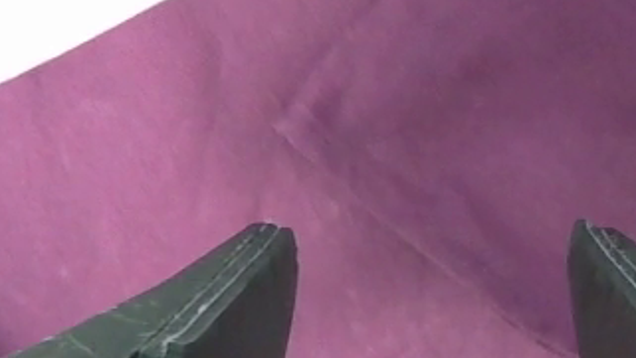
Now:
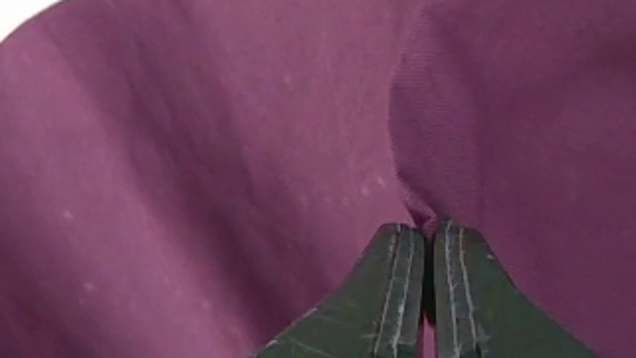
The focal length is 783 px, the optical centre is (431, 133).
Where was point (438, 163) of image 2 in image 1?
out of view
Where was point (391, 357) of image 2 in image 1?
on the gripper
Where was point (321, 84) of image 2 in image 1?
[105, 275]
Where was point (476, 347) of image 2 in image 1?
on the gripper
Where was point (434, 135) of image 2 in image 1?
out of view
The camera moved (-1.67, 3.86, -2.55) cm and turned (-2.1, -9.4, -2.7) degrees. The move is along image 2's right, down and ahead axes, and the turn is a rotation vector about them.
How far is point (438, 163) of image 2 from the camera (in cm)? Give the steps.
Match in image 1: out of view, so can't triangulate
Depth by eye ≈ 17.7 cm
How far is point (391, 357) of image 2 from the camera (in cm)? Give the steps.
Match in image 1: it moves with the camera, so can't triangulate
Depth by eye ≈ 8.2 cm
